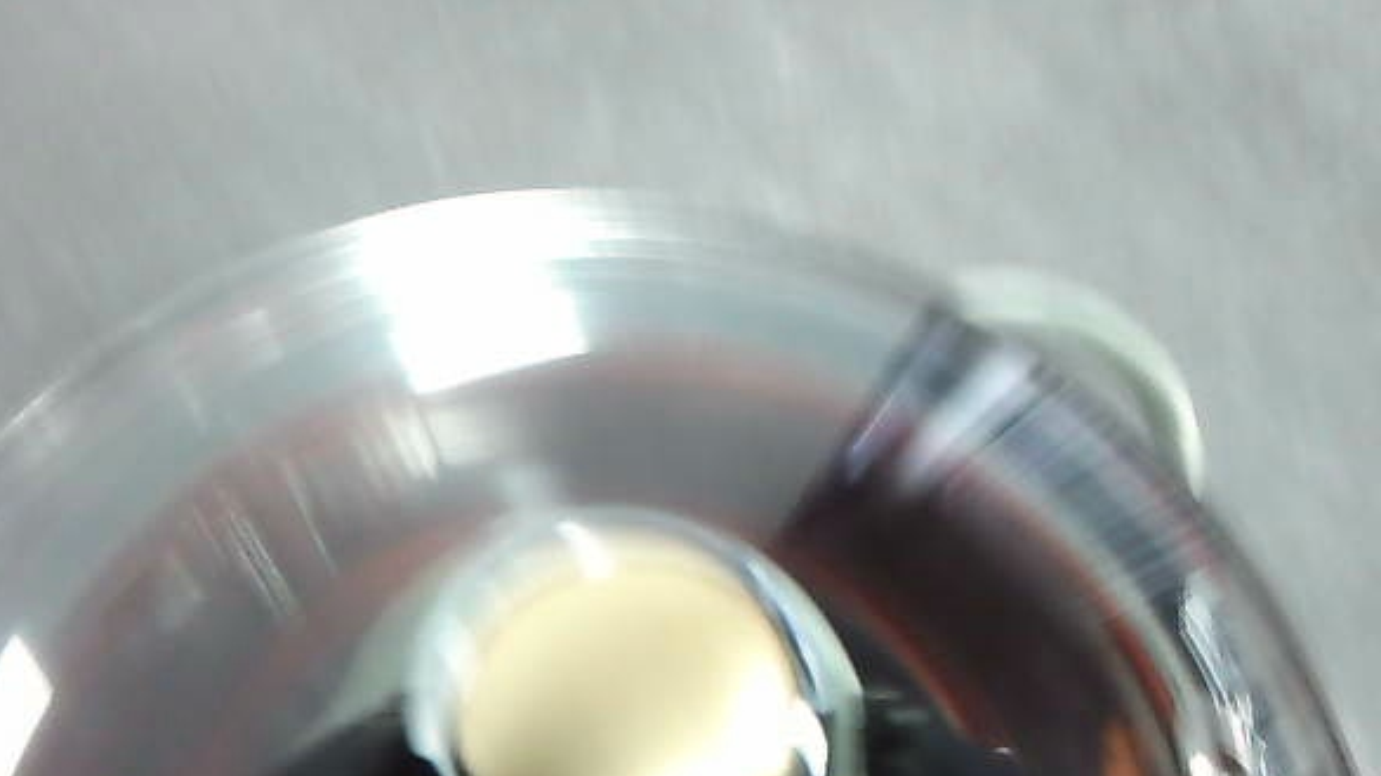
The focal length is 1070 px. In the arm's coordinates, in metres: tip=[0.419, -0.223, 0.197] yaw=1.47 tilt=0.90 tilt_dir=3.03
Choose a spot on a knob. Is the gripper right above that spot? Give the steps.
Knob: pixel (628, 715)
Spot straight below the gripper: (643, 720)
Gap right in the picture ≈ -0.002 m
Gap up in the picture ≈ -0.002 m
Picture right, in the arm's axes = (cos(yaw), sin(yaw)) = (cos(1.47), sin(1.47)) = (0.101, 0.995)
Picture up, in the arm's axes = (-sin(yaw), cos(yaw)) = (-0.995, 0.101)
Move = gap right × picture right + gap up × picture up = -0.002 × (0.101, 0.995) + (-0.002) × (-0.995, 0.101) = (0.002, -0.002) m
New position = tip + move = (0.419, -0.223) + (0.002, -0.002) = (0.421, -0.225) m
Length of the move = √(0.002² + (-0.002)²) = 0.003 m
Lined up (within 0.02 m)? 0.003 < 0.02, so yes
